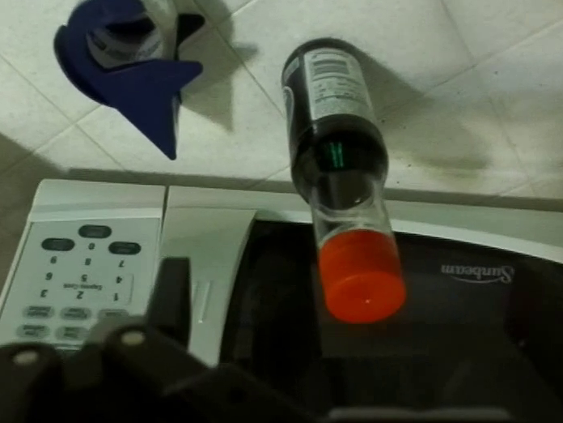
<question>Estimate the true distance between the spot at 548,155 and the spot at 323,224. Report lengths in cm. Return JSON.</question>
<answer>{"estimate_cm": 23.9}</answer>
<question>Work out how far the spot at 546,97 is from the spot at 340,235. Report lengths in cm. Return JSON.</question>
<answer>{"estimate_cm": 22.1}</answer>
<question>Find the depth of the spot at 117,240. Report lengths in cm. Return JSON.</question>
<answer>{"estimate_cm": 34.5}</answer>
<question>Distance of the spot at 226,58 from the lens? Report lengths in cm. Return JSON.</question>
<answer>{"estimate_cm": 35.3}</answer>
